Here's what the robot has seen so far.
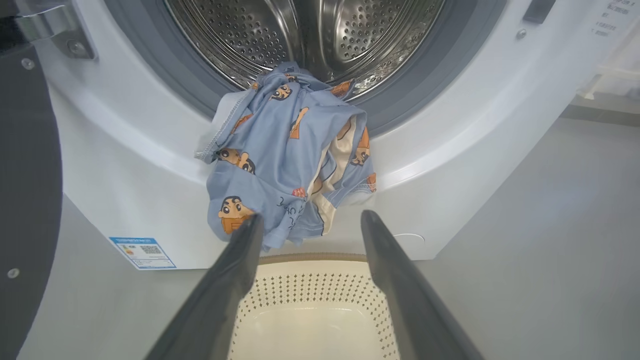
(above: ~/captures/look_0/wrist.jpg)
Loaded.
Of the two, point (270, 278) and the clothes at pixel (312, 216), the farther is point (270, 278).
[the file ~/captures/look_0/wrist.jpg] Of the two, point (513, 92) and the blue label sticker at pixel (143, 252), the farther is the blue label sticker at pixel (143, 252).
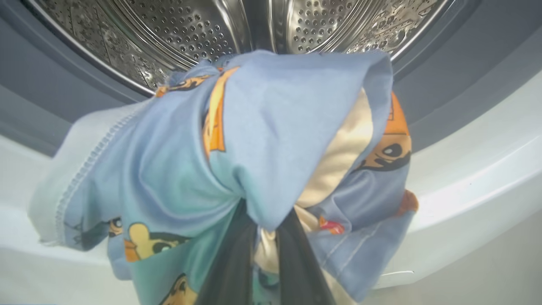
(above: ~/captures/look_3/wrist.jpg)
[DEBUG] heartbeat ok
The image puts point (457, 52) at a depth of 106 mm.
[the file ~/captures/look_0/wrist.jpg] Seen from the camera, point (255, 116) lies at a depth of 233 mm.
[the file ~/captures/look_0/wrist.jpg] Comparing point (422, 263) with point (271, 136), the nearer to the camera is point (271, 136).
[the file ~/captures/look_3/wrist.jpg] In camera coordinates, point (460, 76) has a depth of 102 mm.
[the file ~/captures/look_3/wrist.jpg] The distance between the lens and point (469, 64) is 99 mm.
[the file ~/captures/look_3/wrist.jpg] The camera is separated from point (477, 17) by 99 mm.
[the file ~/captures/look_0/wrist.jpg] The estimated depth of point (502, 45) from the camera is 214 mm.
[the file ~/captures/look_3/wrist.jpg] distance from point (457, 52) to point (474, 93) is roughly 28 mm
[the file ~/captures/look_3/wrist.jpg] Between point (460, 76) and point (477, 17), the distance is 33 mm.
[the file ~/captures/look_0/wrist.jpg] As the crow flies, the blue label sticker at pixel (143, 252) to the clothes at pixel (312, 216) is 300 mm.
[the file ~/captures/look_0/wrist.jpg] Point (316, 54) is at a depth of 452 mm.
